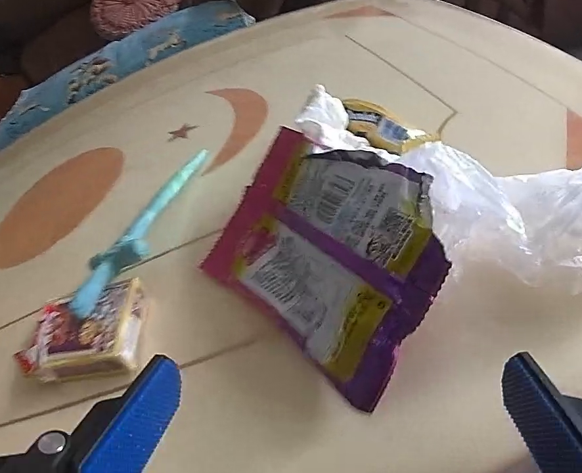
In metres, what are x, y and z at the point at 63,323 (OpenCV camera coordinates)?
(-0.156, 0.057, 0.239)

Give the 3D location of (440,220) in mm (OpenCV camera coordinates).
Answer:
(65, -7, 168)

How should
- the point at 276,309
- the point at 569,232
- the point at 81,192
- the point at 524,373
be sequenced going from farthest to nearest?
the point at 81,192 → the point at 276,309 → the point at 569,232 → the point at 524,373

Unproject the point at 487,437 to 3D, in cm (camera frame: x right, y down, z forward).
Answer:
(8.4, 8.9, 14.6)

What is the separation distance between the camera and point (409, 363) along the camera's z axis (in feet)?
0.603

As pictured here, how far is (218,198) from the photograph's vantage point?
1.049 ft

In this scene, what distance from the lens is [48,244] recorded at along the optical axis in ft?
1.170

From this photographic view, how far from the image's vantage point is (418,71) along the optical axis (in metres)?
0.394

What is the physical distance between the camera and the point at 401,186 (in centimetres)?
17.7

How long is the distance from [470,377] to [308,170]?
5.65 inches

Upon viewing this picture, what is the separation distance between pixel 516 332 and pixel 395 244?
8.2cm

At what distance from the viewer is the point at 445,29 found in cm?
47.9

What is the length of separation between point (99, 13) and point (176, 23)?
43.6 centimetres

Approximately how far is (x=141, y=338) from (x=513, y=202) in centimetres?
22.9

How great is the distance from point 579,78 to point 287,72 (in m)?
0.343

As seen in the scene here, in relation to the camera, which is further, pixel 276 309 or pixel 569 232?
pixel 276 309

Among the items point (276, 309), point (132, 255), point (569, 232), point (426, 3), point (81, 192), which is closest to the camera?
point (569, 232)

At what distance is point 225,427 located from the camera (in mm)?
186

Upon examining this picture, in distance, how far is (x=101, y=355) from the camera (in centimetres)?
21.3

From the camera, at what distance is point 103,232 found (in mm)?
338

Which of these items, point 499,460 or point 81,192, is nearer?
point 499,460

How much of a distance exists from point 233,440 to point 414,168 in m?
0.158

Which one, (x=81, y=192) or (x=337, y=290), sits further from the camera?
(x=81, y=192)
